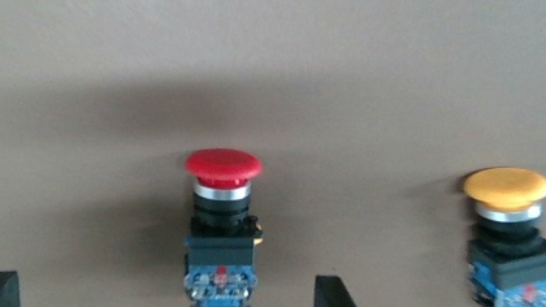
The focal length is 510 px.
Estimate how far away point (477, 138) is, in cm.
28.1
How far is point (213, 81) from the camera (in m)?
0.269
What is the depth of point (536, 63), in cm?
27.6
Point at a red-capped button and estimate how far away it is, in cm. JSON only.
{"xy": [220, 168], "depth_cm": 25.5}
